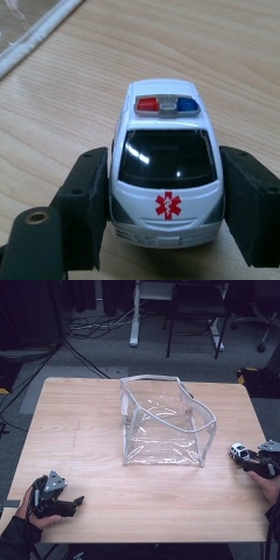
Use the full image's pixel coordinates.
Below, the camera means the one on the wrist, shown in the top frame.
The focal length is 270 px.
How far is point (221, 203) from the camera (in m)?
0.085
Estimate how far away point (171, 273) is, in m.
0.107
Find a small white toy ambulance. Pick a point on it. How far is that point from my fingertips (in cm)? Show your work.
Where the fingertips would meet: pixel (161, 169), depth ≈ 11.2 cm
Small white toy ambulance: pixel (166, 154), depth ≈ 8.4 cm
Forward = object depth - fingertip depth = 8.4 - 11.2 = -2.8 cm
Right of the fingertips ≈ -0.1 cm
Down from the fingertips ≈ -0.7 cm
Straight-line distance = √(forward² + right² + down²) = √((-2.8)² + (-0.1)² + (-0.7)²) = 2.9 cm
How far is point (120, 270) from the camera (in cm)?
10.7
